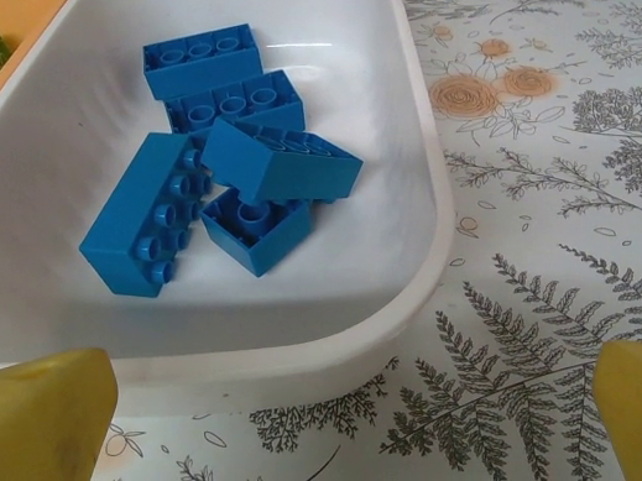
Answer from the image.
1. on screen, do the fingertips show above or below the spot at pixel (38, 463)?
Above.
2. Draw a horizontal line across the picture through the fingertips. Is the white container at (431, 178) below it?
No.
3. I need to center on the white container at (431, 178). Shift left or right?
Right.
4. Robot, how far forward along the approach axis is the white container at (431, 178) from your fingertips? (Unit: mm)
~64 mm.
